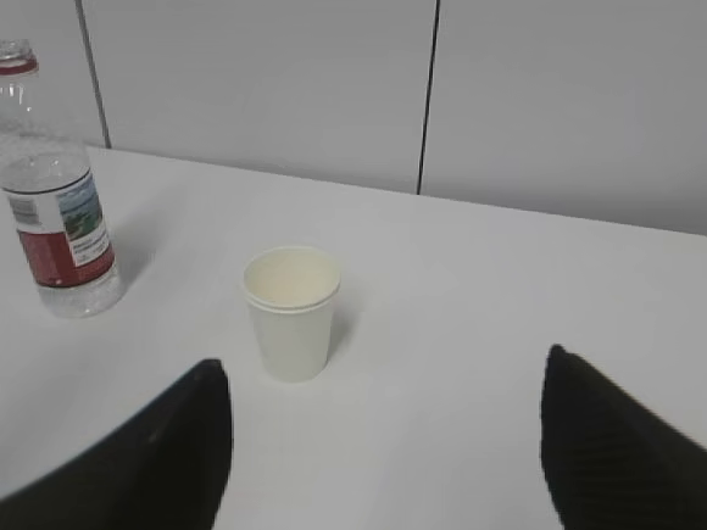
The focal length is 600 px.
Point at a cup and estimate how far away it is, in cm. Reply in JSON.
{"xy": [290, 311], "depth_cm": 42.0}
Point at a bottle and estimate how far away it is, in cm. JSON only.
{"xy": [55, 207], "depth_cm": 45.7}
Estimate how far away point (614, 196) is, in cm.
74.3
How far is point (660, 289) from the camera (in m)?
0.62
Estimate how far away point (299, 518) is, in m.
0.39
